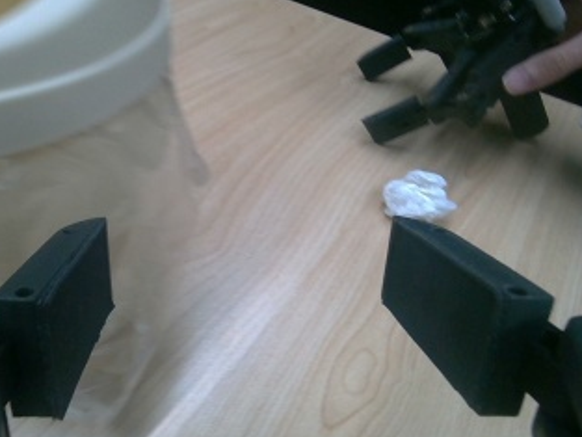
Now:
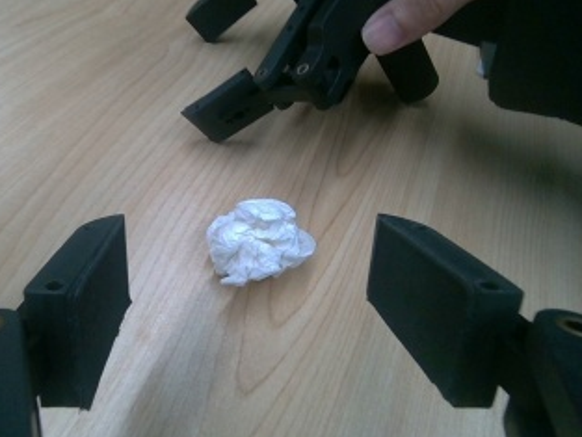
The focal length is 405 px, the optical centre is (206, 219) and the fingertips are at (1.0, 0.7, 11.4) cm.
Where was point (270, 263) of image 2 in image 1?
[430, 206]
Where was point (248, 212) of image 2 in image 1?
[417, 176]
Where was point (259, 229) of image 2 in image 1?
[423, 188]
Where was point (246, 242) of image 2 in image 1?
[413, 194]
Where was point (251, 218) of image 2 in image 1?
[420, 179]
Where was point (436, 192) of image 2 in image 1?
[539, 202]
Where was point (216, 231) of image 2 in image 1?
[393, 186]
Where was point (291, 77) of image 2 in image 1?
[450, 101]
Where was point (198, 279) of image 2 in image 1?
[373, 218]
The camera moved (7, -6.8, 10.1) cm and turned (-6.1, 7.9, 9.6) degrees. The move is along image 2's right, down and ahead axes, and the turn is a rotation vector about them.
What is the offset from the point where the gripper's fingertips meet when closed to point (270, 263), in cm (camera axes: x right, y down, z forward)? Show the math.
Same point in image 1: (430, 206)
Lens distortion: small
With the camera's turn undone = (430, 206) rotated by (6.1, -7.9, -9.6) degrees = (356, 134)
Shift in y = 134 - 263 = -129 px
Pixels from centre = 134 - 219 = -85 px
Depth = (focal length × move down - pixels from centre × move ahead) / shift = (405 × (-6.8) - (-85) × 10.1) / (-129) = (-2754 - (-858.5)) / (-129) = -1895.5 / (-129) = 14.7 cm
Right of the camera = (x - centre x) × depth / focal length = (270 - 206) × 14.7 / 405 = 2.3 cm
Down from the camera = (y - centre y) × depth / focal length = (263 - 219) × 14.7 / 405 = 1.6 cm
Offset = (right, down, depth) - fingertips = (2.3, 1.6, 14.7) - (1.0, 0.7, 11.4) = (1.3, 0.9, 3.3) cm
Between the fingers? no
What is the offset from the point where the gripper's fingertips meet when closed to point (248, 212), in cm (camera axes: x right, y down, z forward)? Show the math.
Same point in image 1: (417, 176)
Lens distortion: small
With the camera's turn undone = (417, 176) rotated by (6.1, -7.9, -9.6) degrees = (341, 107)
Shift in y = 107 - 212 = -105 px
Pixels from centre = 107 - 219 = -112 px
Depth = (focal length × move down - pixels from centre × move ahead) / shift = (405 × (-6.8) - (-112) × 10.1) / (-105) = (-2754 - (-1131.2)) / (-105) = -1622.8 / (-105) = 15.5 cm
Right of the camera = (x - centre x) × depth / focal length = (248 - 206) × 15.5 / 405 = 1.6 cm
Down from the camera = (y - centre y) × depth / focal length = (212 - 219) × 15.5 / 405 = -0.3 cm
Offset = (right, down, depth) - fingertips = (1.6, -0.3, 15.5) - (1.0, 0.7, 11.4) = (0.6, -1.0, 4.1) cm
Between the fingers? no
